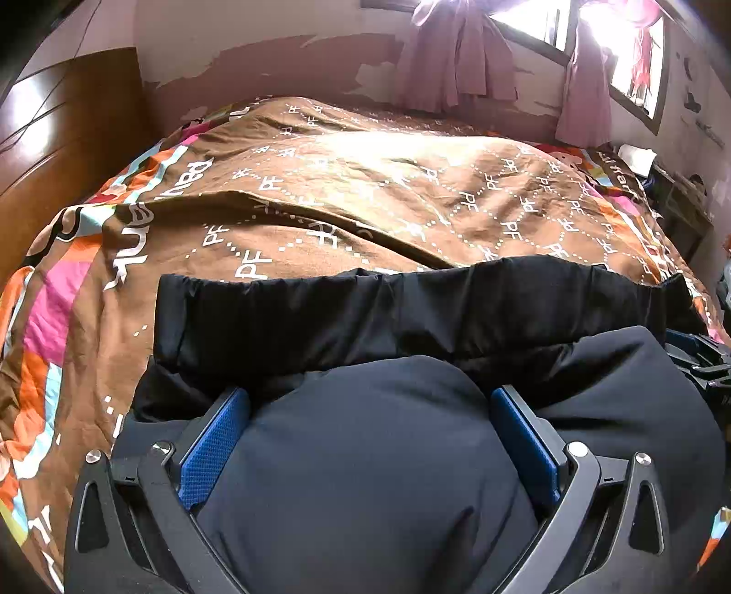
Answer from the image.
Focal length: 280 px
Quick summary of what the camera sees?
A gripper camera view of dark puffy fabric held up close, with a bed under a patterned brown cover and a window with pink curtains behind it.

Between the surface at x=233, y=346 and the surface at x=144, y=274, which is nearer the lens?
Closer: the surface at x=233, y=346

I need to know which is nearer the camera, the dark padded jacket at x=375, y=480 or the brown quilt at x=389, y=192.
Closer: the dark padded jacket

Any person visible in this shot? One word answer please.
No

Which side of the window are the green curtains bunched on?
The curtains are pink, not green, and they hang on both sides of the window area.

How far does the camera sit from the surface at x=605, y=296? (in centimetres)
10.8 cm, roughly.

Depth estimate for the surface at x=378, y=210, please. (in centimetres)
Looks like 28.3 cm.

